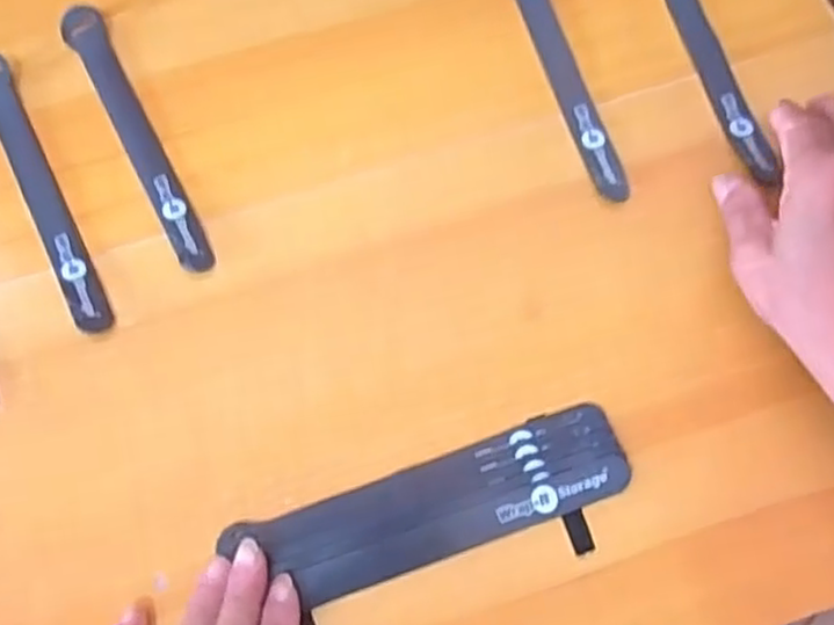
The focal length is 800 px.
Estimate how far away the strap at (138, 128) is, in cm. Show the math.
Endpoints: (73, 7), (205, 272)
Physical span ≈ 17.0 cm
Span in the image = √((205 - 73)² + (272 - 7)²) = 296 px
Depth = focal length · physical span / span in the image = 800 · 17.0 / 296 = 45.9 cm
